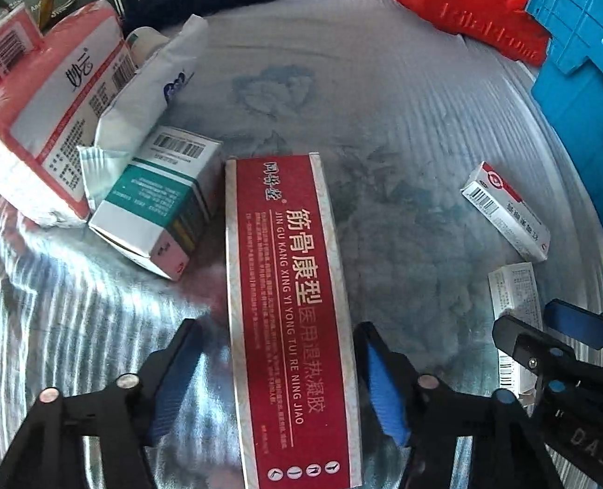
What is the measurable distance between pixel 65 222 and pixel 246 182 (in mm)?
108

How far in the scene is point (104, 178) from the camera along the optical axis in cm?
9.8

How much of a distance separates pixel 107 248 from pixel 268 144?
0.354ft

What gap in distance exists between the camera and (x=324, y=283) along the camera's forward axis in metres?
0.11

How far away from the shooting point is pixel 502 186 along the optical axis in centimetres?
14.7

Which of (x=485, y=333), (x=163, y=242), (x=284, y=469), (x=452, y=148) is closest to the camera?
(x=284, y=469)

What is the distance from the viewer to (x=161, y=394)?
2.68 inches

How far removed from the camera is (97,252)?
12.1 cm

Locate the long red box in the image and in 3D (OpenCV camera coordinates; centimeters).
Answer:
(290, 318), at (-0.4, 2.7, 10.2)

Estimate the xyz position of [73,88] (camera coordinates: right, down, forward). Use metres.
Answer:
(-0.108, -0.079, 0.090)

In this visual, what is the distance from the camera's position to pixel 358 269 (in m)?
0.14

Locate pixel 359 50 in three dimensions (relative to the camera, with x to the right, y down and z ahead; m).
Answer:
(0.057, -0.177, 0.214)

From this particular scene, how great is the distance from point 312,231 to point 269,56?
0.17m

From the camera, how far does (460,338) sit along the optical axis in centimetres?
12.7

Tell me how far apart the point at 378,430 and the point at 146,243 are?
0.13 metres

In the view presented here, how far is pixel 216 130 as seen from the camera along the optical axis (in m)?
0.16

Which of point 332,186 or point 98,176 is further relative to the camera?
point 332,186

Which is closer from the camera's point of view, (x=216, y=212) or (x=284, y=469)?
(x=284, y=469)
